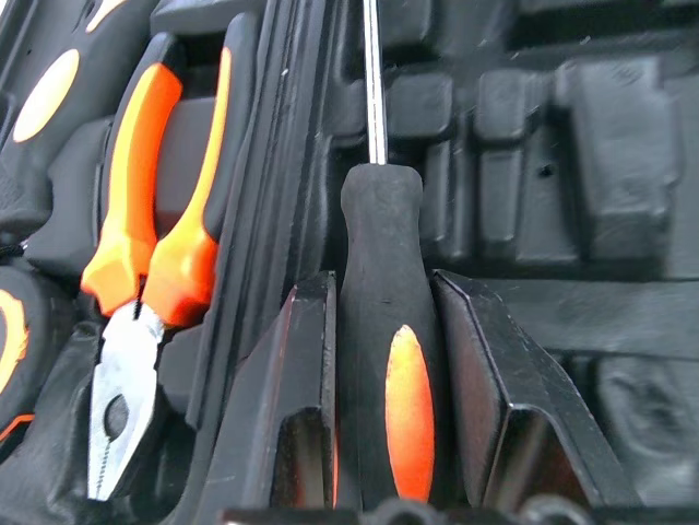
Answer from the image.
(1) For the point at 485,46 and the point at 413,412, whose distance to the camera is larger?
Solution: point at 485,46
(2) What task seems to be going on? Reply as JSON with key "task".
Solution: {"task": "picking up or placing a screwdriver in a tool case"}
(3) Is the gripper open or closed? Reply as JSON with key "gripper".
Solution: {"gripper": "partly open, with a handle between the jaws"}
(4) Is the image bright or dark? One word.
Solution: Bright
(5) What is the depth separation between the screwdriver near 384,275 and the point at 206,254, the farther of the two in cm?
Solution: 3.3
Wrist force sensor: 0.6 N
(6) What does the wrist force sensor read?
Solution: 0.6 N
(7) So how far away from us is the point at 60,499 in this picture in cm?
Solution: 10.5
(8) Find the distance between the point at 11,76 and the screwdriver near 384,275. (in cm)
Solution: 21.7
